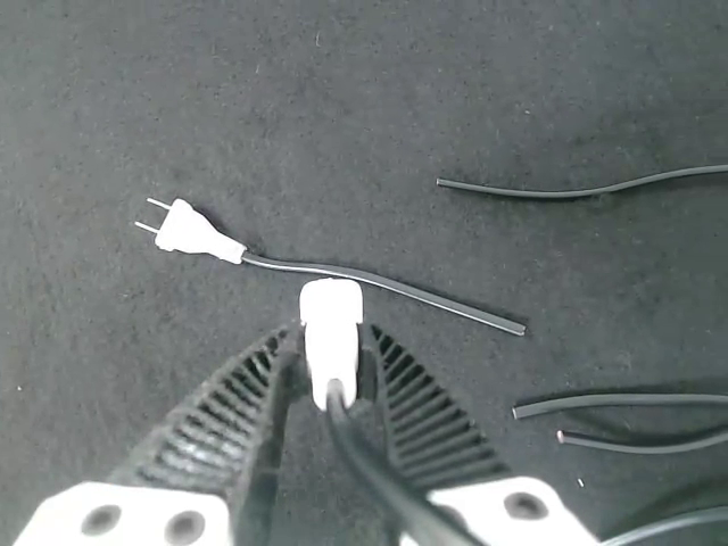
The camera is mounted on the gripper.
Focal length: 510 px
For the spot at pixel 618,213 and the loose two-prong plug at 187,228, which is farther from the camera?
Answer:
loose two-prong plug at 187,228
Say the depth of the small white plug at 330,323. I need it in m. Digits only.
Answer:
0.129
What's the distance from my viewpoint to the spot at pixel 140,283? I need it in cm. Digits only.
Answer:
24.9
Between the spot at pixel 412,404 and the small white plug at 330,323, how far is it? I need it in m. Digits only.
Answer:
0.034
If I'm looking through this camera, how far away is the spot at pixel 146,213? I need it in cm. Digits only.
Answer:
25.2
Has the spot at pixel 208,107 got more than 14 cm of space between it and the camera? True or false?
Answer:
True.
